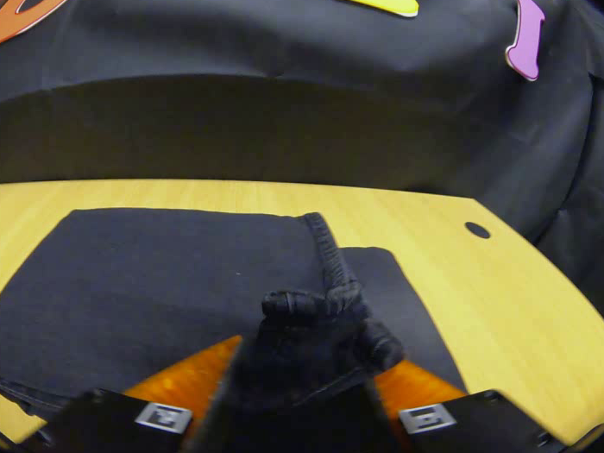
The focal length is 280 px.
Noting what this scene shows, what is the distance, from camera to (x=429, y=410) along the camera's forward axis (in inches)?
2.55

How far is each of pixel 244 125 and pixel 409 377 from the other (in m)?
0.375

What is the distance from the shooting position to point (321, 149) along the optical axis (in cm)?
41.0

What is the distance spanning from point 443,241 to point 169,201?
0.391 meters

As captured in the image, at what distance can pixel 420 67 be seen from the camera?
13.11 inches

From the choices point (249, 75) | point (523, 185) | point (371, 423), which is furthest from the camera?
point (523, 185)

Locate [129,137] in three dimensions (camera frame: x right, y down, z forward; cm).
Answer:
(-24.9, -14.8, 32.5)

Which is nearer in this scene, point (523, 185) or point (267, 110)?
point (267, 110)

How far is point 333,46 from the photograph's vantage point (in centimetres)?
29.9

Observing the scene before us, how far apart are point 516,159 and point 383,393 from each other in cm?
69.0

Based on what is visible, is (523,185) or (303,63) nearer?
(303,63)

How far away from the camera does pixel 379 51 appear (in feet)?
1.017

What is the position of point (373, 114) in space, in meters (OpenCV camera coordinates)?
(0.107, -0.194, 0.379)

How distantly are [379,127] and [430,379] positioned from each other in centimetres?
40.0

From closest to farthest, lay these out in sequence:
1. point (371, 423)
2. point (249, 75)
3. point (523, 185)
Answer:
1. point (371, 423)
2. point (249, 75)
3. point (523, 185)

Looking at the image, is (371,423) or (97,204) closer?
(371,423)

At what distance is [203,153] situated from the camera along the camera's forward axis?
0.377m

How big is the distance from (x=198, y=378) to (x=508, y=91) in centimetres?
67.9

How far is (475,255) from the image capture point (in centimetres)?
34.1

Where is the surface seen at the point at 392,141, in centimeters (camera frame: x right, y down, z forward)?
(14.8, -16.1, 42.0)

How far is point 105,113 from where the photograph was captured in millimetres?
285

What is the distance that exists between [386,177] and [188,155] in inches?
13.16

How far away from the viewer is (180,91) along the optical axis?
30.1 centimetres
